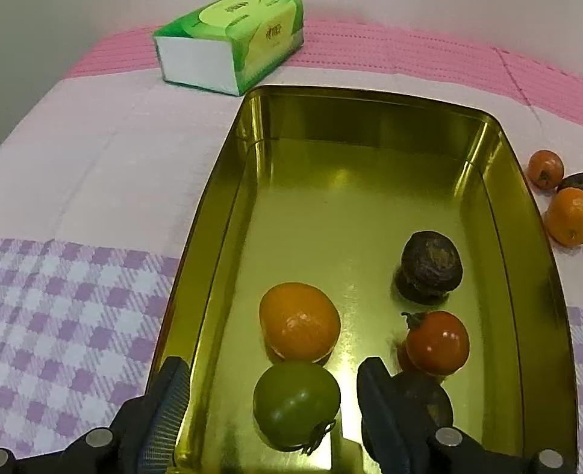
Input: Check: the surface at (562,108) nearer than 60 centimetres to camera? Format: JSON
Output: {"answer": true}
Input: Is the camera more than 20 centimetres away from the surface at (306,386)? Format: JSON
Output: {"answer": false}
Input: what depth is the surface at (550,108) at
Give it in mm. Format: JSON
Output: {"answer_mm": 335}
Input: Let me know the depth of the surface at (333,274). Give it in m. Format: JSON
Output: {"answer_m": 0.207}
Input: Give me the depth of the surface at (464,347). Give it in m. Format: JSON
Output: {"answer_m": 0.154}
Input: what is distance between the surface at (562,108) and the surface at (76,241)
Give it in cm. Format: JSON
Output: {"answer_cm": 51.1}
